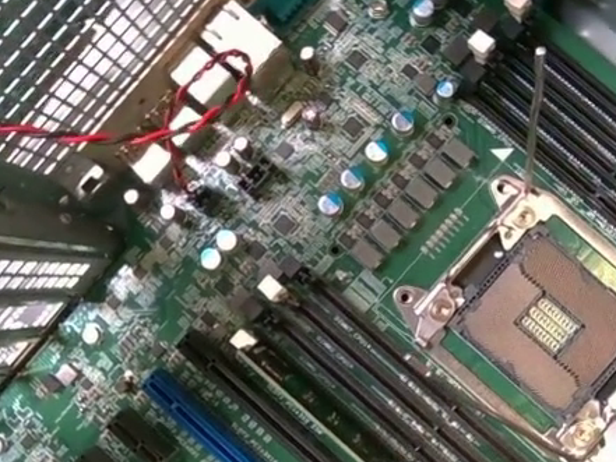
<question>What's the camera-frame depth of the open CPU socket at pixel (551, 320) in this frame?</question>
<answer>Maybe 20.1cm.</answer>
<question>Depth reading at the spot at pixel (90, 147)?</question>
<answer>Close to 19.4cm.</answer>
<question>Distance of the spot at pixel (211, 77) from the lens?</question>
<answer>19.6cm, roughly.</answer>
